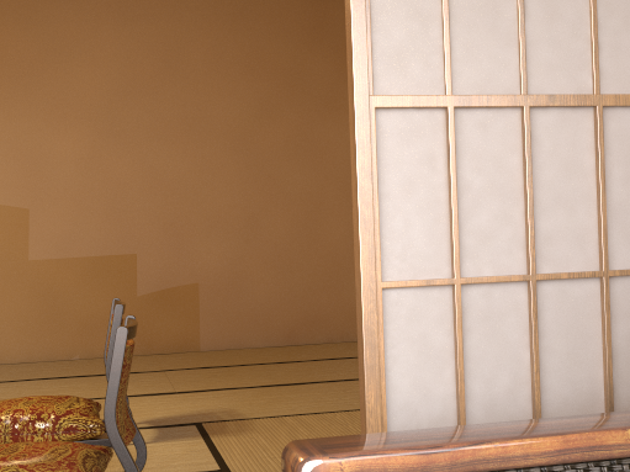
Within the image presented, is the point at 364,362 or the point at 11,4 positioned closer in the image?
the point at 364,362

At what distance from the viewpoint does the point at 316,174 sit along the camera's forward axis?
778cm

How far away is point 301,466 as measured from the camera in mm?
1299

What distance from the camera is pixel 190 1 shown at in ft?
25.0

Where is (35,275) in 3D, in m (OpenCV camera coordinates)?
(-1.85, 0.26, 7.40)

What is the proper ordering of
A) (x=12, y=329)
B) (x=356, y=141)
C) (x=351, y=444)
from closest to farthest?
1. (x=351, y=444)
2. (x=356, y=141)
3. (x=12, y=329)

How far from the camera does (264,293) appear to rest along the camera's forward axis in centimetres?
771

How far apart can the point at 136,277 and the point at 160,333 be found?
0.42m

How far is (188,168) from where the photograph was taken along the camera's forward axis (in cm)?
760

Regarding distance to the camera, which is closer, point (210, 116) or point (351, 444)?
point (351, 444)

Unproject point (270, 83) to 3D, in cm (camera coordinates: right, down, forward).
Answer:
(-31, -108, 772)

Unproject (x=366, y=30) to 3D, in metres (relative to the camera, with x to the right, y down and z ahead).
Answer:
(0.08, -0.33, 1.74)

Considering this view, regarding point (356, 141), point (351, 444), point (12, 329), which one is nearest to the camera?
point (351, 444)

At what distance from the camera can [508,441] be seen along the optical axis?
4.42 ft

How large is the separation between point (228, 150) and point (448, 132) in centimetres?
595

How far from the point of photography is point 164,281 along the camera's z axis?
24.8 feet

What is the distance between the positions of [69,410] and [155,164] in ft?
11.5

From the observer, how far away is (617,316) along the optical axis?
8.93ft

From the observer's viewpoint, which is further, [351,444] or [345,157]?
[345,157]

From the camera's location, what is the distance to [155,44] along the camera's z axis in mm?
7565

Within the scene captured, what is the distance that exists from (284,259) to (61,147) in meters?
1.69

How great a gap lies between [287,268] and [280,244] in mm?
174

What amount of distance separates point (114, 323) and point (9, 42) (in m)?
3.74
